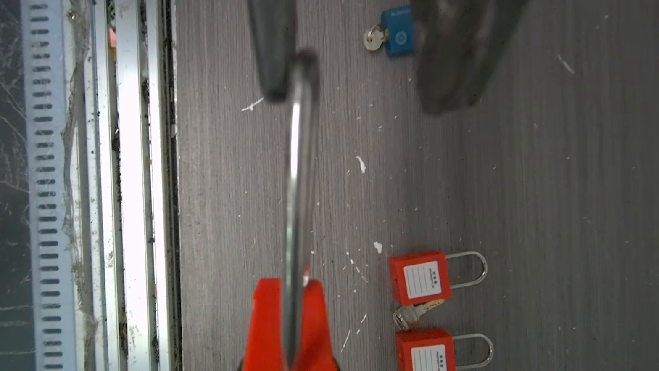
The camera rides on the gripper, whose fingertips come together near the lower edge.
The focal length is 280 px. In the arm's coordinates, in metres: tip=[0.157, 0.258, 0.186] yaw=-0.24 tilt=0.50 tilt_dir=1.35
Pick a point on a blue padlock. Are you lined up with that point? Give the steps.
Blue padlock: pixel (399, 33)
Going straight down, the gripper lands at: (286, 268)
Offset right in the picture ≈ 0.102 m
Offset up in the picture ≈ 0.202 m
Picture right, in the arm's axes = (cos(yaw), sin(yaw)) = (cos(-0.24), sin(-0.24)) = (0.971, -0.238)
Picture up, in the arm's axes = (-sin(yaw), cos(yaw)) = (0.238, 0.971)
Move = offset right * picture right + offset up * picture up = 0.102 * (0.971, -0.238) + 0.202 * (0.238, 0.971) = (0.147, 0.172) m
Target = tip + move = (0.157, 0.258) + (0.147, 0.172) = (0.304, 0.430) m
Distance to move = sqrt(0.147^2 + 0.172^2) = 0.226 m
Lined up (within 0.02 m)? 0.226 >= 0.02, so no
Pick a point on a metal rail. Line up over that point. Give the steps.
Metal rail: pixel (133, 214)
Going straight down, the gripper lands at: (286, 268)
Offset right in the picture ≈ -0.147 m
Offset up in the picture ≈ 0.049 m
Picture right, in the arm's axes = (cos(yaw), sin(yaw)) = (cos(-0.24), sin(-0.24)) = (0.971, -0.238)
Picture up, in the arm's axes = (-sin(yaw), cos(yaw)) = (0.238, 0.971)
Move = offset right * picture right + offset up * picture up = -0.147 * (0.971, -0.238) + 0.049 * (0.238, 0.971) = (-0.131, 0.083) m
Target = tip + move = (0.157, 0.258) + (-0.131, 0.083) = (0.026, 0.341) m
Distance to move = sqrt((-0.131)^2 + 0.083^2) = 0.155 m
Lined up before the move (within 0.02 m)? 0.155 >= 0.02, so no
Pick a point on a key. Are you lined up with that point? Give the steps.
Key: pixel (375, 40)
Going straight down, the gripper lands at: (286, 268)
Offset right in the picture ≈ 0.082 m
Offset up in the picture ≈ 0.201 m
Picture right, in the arm's axes = (cos(yaw), sin(yaw)) = (cos(-0.24), sin(-0.24)) = (0.971, -0.238)
Picture up, in the arm's axes = (-sin(yaw), cos(yaw)) = (0.238, 0.971)
Move = offset right * picture right + offset up * picture up = 0.082 * (0.971, -0.238) + 0.201 * (0.238, 0.971) = (0.127, 0.176) m
Target = tip + move = (0.157, 0.258) + (0.127, 0.176) = (0.284, 0.434) m
Distance to move = sqrt(0.127^2 + 0.176^2) = 0.217 m
Lined up (within 0.02 m)? 0.217 >= 0.02, so no
